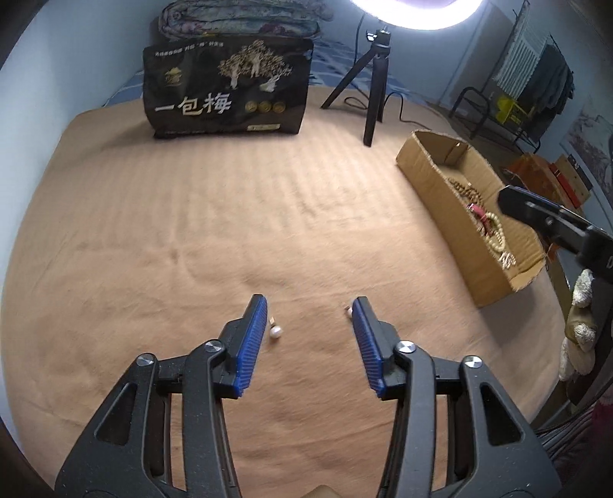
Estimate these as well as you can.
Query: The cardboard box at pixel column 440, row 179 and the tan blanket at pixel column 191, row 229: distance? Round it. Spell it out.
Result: Eleven inches.
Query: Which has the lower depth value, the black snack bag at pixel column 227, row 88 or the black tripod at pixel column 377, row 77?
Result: The black snack bag.
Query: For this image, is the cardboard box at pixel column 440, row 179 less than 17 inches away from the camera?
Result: Yes.
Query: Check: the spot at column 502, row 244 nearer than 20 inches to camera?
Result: Yes.
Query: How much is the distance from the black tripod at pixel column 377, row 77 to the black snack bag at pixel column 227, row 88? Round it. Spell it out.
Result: Nine inches.
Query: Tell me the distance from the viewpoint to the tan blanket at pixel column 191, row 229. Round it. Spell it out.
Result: Nine inches.
